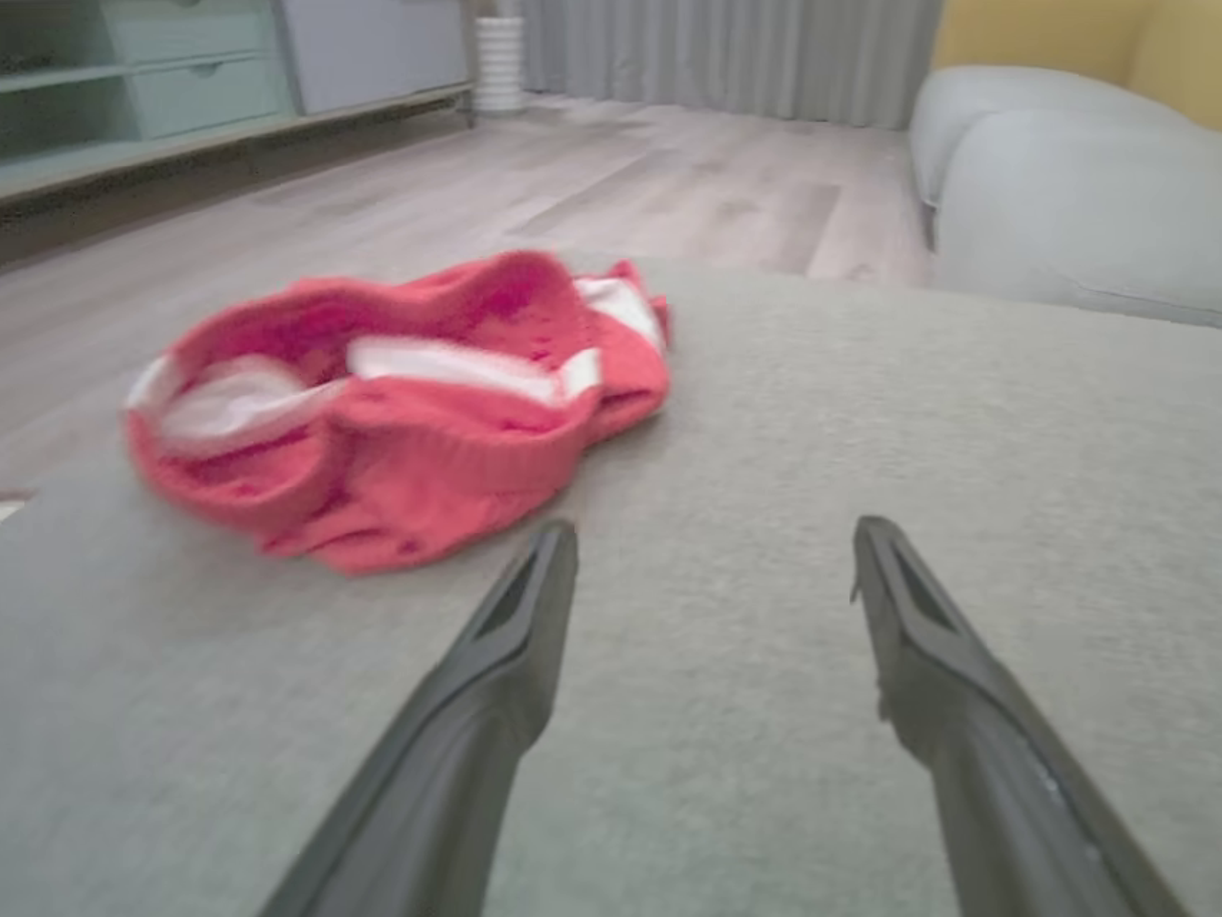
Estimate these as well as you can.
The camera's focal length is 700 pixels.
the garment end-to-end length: 159 millimeters
